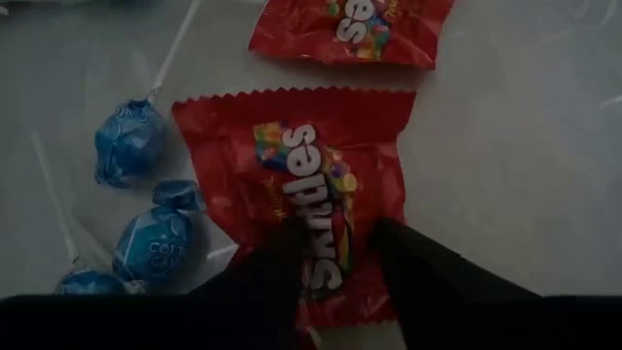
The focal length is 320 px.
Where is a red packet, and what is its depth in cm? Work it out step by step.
Position in the image: (293, 147)
Edge pixels: (206, 199), (402, 212)
Size in pixels = √((402 − 206)² + (212 − 199)²) = 196 px
Physical size ≈ 5.9 cm
Distance from the camera = focal length × physical size / size in pixels = 320 × 5.9 / 196 = 9.6 cm
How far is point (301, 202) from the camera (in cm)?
9.1
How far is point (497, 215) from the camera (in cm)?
10.9
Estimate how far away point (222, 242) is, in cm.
10.3
